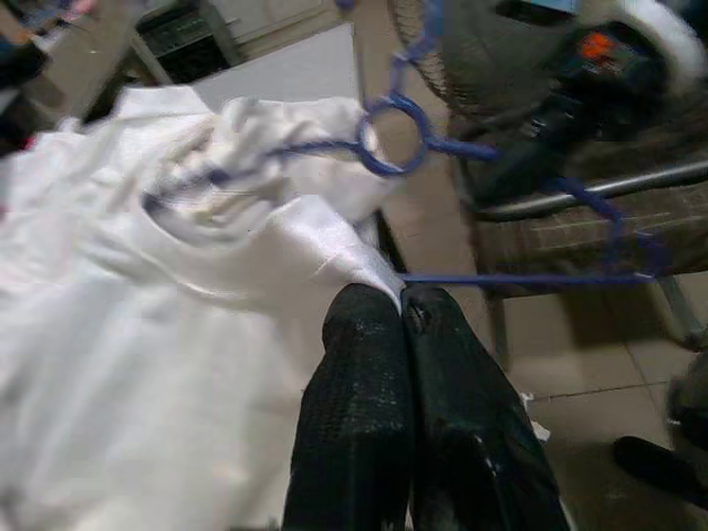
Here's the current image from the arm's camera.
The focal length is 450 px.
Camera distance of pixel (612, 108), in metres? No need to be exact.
0.23 metres

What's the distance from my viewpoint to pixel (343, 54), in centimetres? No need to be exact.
52 centimetres

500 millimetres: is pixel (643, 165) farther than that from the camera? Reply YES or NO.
YES

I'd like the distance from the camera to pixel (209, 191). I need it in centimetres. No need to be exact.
30 centimetres

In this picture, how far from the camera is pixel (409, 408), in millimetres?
62 millimetres

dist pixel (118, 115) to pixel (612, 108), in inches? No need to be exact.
15 inches

